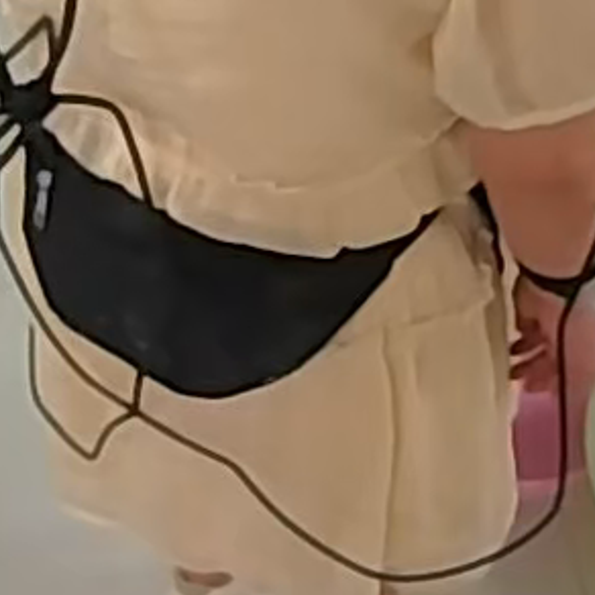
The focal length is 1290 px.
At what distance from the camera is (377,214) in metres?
0.766

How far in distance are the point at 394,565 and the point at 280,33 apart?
1.644 feet

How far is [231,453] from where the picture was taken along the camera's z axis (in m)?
0.922

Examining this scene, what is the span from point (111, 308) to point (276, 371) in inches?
4.67

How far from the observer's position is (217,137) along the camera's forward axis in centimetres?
70.9

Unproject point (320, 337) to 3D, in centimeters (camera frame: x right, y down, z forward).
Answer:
(1.5, 2.5, 81.8)

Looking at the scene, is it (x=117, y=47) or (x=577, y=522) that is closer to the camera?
(x=117, y=47)

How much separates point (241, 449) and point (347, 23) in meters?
0.398

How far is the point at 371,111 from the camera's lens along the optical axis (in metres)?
0.671

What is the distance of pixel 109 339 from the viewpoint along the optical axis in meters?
0.862

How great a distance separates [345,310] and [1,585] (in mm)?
902

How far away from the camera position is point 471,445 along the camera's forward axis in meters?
0.958

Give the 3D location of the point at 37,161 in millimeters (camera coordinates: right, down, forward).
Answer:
(-156, -81, 812)

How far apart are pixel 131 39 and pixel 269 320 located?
203 mm

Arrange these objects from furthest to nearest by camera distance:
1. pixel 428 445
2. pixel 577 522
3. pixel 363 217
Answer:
pixel 577 522 → pixel 428 445 → pixel 363 217

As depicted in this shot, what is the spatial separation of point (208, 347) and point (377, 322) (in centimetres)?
11.1

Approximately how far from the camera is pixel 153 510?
41.84 inches

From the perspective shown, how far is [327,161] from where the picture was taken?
709mm

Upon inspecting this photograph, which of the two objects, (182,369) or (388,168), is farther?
(182,369)

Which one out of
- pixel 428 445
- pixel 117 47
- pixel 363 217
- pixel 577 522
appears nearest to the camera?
pixel 117 47

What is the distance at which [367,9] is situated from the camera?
1.950 feet

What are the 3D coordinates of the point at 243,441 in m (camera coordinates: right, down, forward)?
(-0.038, 0.102, 0.920)
